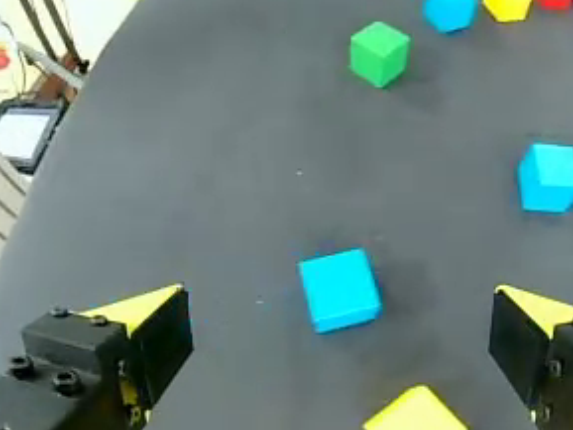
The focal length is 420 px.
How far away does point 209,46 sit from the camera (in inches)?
12.37

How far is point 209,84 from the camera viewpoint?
29.4 cm

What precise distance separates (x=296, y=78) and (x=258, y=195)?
9.8 centimetres

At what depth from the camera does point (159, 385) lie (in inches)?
3.69

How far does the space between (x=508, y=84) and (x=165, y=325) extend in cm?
28.9

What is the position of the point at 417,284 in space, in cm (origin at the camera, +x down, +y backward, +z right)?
(3.8, -21.4, 6.8)

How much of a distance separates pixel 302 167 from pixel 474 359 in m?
0.15

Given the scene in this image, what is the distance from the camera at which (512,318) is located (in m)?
0.09

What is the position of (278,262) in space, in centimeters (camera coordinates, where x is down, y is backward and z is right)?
(2.6, -22.8, -0.5)

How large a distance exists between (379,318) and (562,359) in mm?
146

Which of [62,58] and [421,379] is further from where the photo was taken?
[62,58]

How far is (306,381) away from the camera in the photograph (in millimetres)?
198

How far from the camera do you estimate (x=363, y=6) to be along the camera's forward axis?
1.060 feet

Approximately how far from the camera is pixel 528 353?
0.256ft

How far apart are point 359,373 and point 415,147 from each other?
14.3 cm

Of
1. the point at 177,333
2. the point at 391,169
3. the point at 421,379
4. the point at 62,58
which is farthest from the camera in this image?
the point at 62,58

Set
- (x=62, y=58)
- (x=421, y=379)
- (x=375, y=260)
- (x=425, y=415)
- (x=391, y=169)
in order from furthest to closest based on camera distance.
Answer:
(x=62, y=58) → (x=391, y=169) → (x=375, y=260) → (x=421, y=379) → (x=425, y=415)

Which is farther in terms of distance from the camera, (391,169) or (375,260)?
(391,169)

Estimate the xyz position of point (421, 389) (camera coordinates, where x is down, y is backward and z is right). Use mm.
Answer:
(77, -162, 54)

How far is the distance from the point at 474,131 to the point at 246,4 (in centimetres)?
22.4

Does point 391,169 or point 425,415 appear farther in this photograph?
point 391,169

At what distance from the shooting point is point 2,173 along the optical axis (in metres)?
0.50

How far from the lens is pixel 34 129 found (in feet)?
2.69
